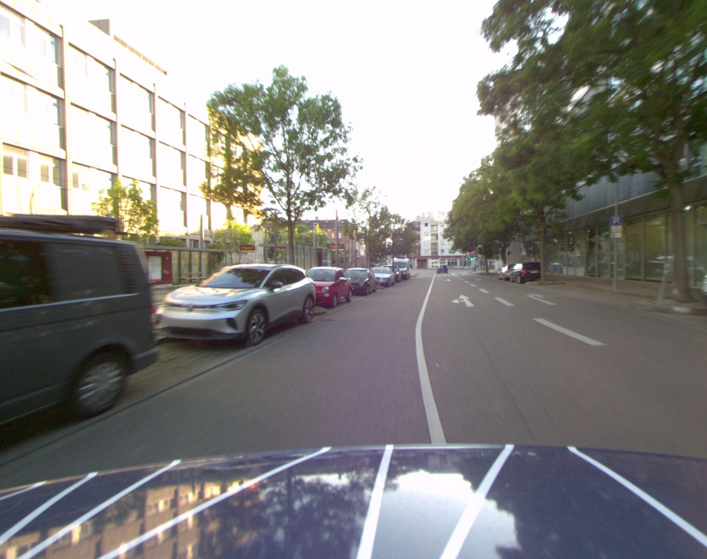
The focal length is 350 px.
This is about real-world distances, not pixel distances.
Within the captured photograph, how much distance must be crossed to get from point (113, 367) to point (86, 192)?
34056mm

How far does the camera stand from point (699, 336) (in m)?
6.70

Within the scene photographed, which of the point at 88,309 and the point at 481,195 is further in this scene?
the point at 481,195

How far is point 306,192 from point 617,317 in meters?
10.4

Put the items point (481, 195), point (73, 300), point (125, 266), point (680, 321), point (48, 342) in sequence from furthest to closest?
point (481, 195), point (680, 321), point (125, 266), point (73, 300), point (48, 342)

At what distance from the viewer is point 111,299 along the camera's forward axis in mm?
4311

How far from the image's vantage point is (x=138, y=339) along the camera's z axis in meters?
4.58

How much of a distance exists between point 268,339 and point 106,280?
4.68 metres

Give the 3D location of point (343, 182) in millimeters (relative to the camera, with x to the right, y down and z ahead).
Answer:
(-215, -2813, 10247)

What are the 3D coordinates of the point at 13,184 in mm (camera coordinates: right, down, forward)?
(-22749, -6495, 26513)

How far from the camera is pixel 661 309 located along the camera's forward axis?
8791 millimetres

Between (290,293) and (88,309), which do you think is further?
(290,293)

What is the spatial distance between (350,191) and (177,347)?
811 centimetres

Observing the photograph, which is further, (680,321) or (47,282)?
(680,321)

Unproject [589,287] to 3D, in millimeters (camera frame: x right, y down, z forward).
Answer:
(12301, 419, 17165)

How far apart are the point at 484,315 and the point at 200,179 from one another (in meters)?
9.58

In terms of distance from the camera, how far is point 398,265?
40.8m

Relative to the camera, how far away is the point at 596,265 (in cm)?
2202

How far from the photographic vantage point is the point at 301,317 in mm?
9495

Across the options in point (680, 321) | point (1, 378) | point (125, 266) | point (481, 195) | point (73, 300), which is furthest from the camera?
point (481, 195)

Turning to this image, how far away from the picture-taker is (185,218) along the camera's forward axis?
42728mm

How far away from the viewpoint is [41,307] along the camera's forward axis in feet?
11.7

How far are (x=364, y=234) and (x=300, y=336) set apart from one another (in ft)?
50.2
